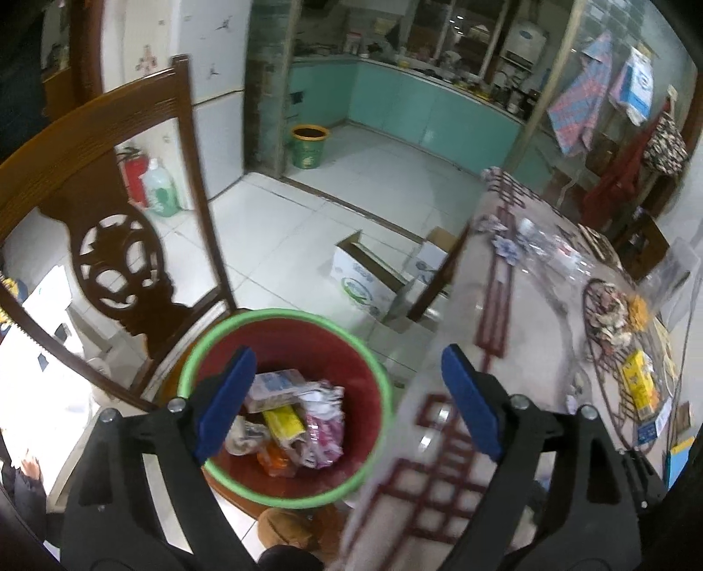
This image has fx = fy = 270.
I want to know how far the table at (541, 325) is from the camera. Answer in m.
0.31 metres

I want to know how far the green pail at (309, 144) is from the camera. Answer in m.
1.67 metres

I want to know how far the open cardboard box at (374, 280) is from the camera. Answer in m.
1.07 metres

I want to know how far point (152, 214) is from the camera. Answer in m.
1.30 metres

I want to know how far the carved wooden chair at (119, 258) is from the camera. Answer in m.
0.29 metres

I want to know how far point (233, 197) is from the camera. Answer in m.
1.50 metres

